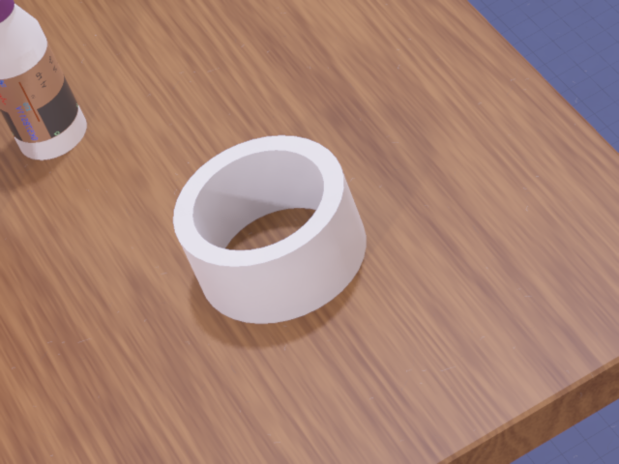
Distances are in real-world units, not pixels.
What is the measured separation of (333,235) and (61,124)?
0.24m

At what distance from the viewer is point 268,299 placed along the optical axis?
120.6cm

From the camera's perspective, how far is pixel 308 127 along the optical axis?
132.2 centimetres

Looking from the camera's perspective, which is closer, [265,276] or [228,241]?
[265,276]

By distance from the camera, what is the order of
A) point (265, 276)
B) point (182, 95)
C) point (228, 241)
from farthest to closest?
point (182, 95) > point (228, 241) > point (265, 276)

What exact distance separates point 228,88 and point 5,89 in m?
0.14

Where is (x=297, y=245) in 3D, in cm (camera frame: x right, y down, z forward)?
(-0.6, 0.7, 118.7)

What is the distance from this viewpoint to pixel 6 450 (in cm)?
121.0

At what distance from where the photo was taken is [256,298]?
3.958 feet

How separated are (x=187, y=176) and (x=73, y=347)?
0.14 metres

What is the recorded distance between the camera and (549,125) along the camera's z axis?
1265 millimetres

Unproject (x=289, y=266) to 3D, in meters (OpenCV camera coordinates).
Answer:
(-0.011, 0.019, 1.191)

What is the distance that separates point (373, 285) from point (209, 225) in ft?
0.34

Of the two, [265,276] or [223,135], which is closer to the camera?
[265,276]

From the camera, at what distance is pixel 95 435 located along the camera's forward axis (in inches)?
47.24

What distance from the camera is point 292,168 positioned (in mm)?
1251

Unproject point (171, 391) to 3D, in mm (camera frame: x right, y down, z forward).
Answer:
(-75, 87, 1206)

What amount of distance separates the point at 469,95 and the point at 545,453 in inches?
38.39

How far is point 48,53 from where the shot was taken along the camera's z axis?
4.372 ft

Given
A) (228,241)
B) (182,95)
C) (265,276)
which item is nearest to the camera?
(265,276)

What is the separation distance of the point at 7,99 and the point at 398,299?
11.38 inches

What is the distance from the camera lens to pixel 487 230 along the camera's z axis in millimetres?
1222

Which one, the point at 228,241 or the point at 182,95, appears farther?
the point at 182,95
